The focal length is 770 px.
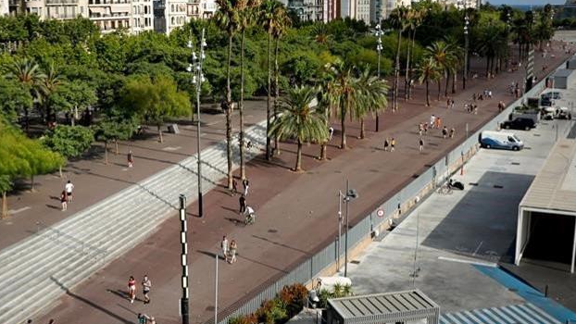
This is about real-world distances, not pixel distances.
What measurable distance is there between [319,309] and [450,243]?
43.9ft

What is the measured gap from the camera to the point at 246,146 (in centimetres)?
6735

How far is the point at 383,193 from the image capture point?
55.7 meters

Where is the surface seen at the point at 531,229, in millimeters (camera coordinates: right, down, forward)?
(14020, 3926, 45470)

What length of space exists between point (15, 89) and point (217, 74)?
81.6ft

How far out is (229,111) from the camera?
183 ft

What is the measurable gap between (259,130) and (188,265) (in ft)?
111

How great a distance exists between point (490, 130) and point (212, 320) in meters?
50.8

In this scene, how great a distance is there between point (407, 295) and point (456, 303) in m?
5.60

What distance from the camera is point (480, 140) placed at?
2940 inches

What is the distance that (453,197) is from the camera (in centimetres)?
5608

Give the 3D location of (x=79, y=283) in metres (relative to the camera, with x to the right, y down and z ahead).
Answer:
(-10.49, 6.11, 37.66)

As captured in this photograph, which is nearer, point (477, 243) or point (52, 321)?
point (52, 321)

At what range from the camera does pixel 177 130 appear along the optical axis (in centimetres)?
7251

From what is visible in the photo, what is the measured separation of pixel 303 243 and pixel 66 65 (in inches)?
1470

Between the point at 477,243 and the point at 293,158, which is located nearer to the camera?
the point at 477,243

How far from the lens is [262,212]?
50.3 meters

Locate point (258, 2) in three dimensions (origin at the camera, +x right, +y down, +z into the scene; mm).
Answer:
(-2445, -13041, 63642)

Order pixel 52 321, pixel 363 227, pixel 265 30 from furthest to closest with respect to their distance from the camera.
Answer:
pixel 265 30
pixel 363 227
pixel 52 321

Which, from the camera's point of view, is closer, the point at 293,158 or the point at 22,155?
the point at 22,155

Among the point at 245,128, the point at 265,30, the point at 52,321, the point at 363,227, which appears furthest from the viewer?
the point at 245,128

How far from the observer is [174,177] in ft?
183

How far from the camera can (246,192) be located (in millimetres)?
53743
